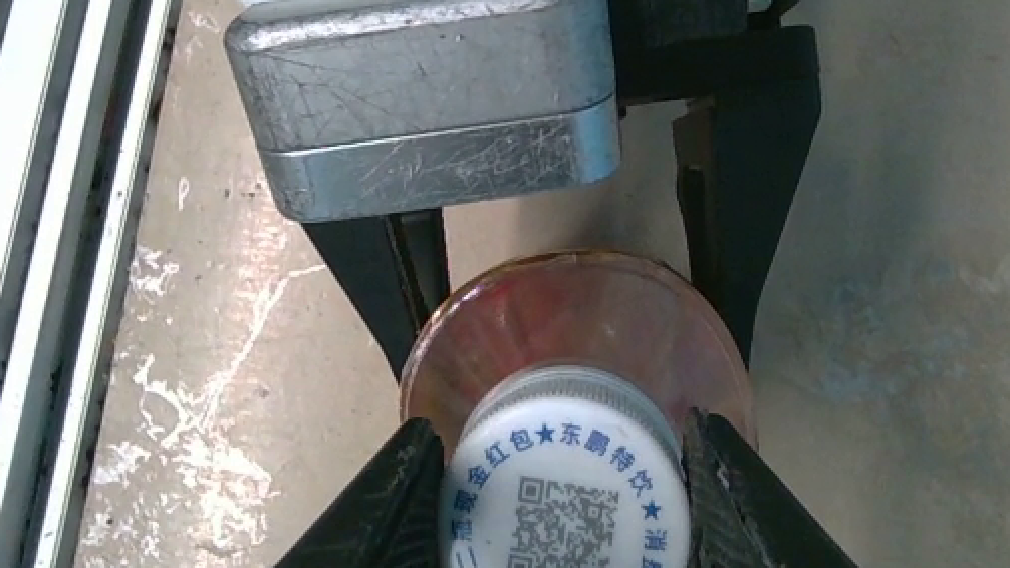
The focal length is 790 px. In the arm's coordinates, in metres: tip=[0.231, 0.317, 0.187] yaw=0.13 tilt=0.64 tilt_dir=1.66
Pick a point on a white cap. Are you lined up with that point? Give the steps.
White cap: at (563, 530)
Spot straight below the gripper: (564, 456)
Offset right in the image ~ 0.000 m
Offset up in the image ~ -0.007 m
Image right, in the arm's axes = (cos(yaw), sin(yaw)) = (cos(0.13), sin(0.13)) = (0.992, 0.130)
Image up, in the arm's axes = (-sin(yaw), cos(yaw)) = (-0.130, 0.992)
Move = offset right * image right + offset up * image up = 0.000 * (0.992, 0.130) + (-0.007) * (-0.130, 0.992) = (0.001, -0.007) m
Target = tip + move = (0.231, 0.317) + (0.001, -0.007) = (0.232, 0.310) m
Length of the move = sqrt(0.001**2 + (-0.007)**2) = 0.007 m
Lined up (within 0.02 m)? 0.007 < 0.02, so yes
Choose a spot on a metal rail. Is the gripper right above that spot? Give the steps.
Metal rail: at (31, 113)
Spot straight below the gripper: (564, 456)
Offset right in the image ~ -0.195 m
Offset up in the image ~ 0.093 m
Image right, in the arm's axes = (cos(yaw), sin(yaw)) = (cos(0.13), sin(0.13)) = (0.992, 0.130)
Image up, in the arm's axes = (-sin(yaw), cos(yaw)) = (-0.130, 0.992)
Move = offset right * image right + offset up * image up = -0.195 * (0.992, 0.130) + 0.093 * (-0.130, 0.992) = (-0.206, 0.067) m
Target = tip + move = (0.231, 0.317) + (-0.206, 0.067) = (0.025, 0.384) m
Length of the move = sqrt((-0.206)**2 + 0.067**2) = 0.217 m
Lined up (within 0.02 m)? 0.217 >= 0.02, so no
